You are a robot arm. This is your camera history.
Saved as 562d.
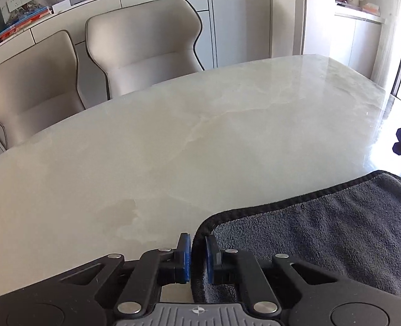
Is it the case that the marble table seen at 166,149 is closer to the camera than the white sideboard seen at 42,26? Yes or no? yes
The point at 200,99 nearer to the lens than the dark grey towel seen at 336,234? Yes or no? no
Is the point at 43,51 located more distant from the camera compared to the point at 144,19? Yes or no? no
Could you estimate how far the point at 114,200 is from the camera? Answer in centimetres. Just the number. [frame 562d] 22.1
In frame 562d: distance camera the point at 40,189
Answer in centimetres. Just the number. 24.1
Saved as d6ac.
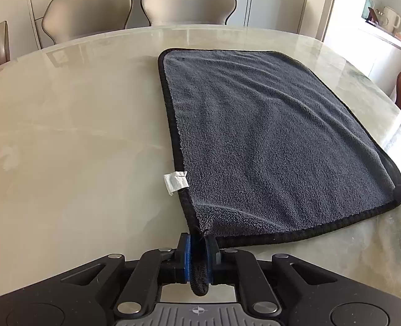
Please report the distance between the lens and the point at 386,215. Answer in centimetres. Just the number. 19.2
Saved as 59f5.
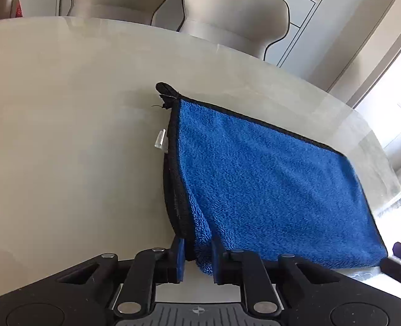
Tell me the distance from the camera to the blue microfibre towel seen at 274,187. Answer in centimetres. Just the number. 21.6
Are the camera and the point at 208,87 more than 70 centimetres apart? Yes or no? no
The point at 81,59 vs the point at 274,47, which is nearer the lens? point at 81,59
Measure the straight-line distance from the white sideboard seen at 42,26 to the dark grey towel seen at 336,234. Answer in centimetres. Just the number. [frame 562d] 115.9
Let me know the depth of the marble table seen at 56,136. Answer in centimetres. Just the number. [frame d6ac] 23.9
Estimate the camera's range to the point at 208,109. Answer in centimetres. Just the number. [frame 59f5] 25.9
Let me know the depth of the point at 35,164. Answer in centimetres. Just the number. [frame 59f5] 16.1
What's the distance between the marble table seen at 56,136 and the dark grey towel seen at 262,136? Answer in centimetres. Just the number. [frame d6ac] 23.8
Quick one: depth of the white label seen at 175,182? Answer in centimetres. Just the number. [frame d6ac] 19.7
